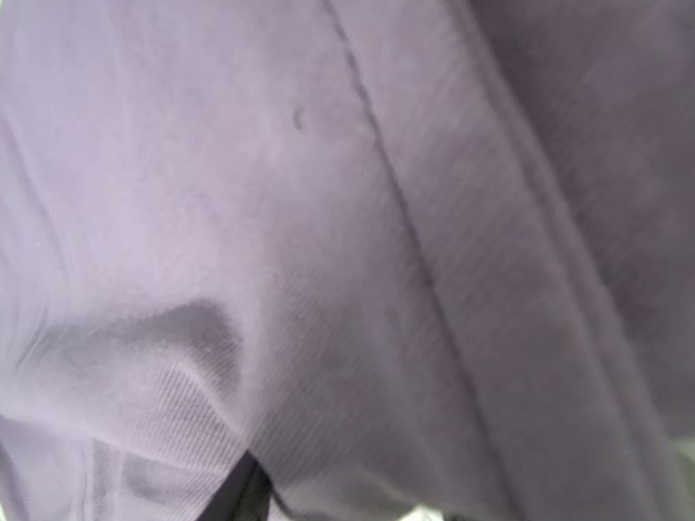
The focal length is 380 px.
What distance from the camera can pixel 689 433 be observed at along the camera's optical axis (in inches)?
2.69

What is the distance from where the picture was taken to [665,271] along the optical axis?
0.210 ft

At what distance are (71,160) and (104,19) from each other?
4.9 cm

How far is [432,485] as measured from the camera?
0.09m

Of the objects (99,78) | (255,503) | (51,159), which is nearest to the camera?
(255,503)

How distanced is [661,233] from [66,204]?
0.17 meters

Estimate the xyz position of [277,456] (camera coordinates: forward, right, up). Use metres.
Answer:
(0.095, -0.017, -0.044)

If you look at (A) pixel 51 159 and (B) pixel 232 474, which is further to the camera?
(A) pixel 51 159

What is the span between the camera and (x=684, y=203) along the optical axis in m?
0.06

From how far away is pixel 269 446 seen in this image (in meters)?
0.10

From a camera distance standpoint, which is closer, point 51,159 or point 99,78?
point 99,78

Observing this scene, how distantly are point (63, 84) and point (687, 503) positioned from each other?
0.19m

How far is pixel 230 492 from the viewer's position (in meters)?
0.08

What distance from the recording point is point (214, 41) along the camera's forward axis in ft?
0.24

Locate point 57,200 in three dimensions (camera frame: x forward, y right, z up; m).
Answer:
(0.140, -0.105, 0.021)

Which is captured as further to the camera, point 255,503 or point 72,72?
point 72,72

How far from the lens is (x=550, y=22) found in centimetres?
6.1

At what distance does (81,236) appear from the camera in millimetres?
129

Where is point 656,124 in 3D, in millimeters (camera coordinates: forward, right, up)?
(60, 51, 21)

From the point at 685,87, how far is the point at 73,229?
165mm

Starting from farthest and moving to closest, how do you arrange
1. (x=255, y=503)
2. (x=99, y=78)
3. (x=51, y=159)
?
(x=51, y=159), (x=99, y=78), (x=255, y=503)

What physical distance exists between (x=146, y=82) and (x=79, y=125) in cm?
4.3

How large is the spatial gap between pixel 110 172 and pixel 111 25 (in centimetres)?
3.5
